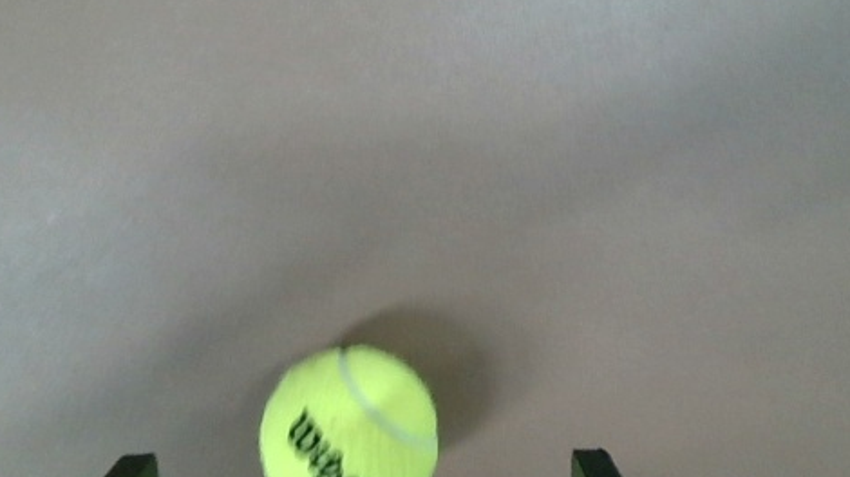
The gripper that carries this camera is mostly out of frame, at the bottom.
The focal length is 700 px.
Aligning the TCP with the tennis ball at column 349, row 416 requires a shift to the left.
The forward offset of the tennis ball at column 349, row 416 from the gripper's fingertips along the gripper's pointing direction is 87 mm.
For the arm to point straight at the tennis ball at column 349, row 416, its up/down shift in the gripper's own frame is 25 mm down.
